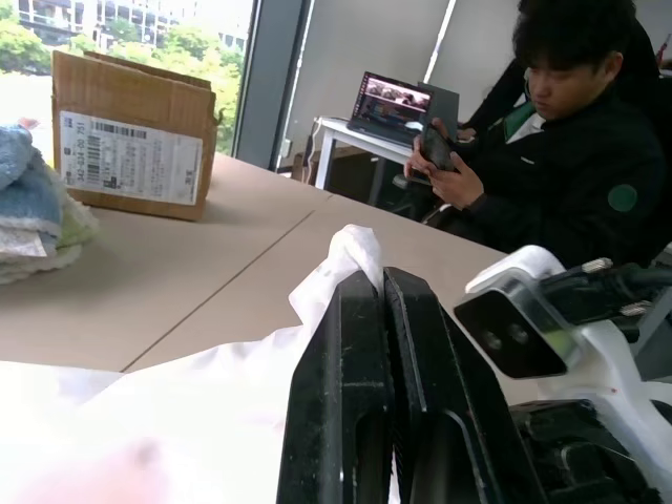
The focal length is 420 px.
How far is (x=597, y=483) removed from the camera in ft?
0.37

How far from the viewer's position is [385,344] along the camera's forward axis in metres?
0.07

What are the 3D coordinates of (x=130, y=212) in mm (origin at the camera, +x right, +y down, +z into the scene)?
(-210, -44, 418)

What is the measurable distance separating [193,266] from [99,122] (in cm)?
15.8

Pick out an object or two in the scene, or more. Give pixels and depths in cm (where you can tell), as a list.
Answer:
- phone (436, 148): 79.1 cm
- open laptop (394, 105)
- dark jacket (568, 156): 83.9 cm

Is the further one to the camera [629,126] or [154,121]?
[629,126]

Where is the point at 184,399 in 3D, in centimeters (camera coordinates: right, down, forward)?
(-8.4, 7.9, 22.7)

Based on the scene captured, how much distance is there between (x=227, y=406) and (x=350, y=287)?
175 mm

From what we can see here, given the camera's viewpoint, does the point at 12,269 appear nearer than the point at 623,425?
No

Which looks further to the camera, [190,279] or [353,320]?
[190,279]

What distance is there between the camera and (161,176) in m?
0.40

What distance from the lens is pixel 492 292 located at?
5.62 inches

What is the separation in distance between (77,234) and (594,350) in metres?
0.35

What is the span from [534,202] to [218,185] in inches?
25.82

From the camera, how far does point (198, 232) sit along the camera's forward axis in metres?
0.42

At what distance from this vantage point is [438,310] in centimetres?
7.6

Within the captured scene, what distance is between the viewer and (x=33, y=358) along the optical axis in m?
0.23

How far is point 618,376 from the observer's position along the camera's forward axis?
0.13 meters
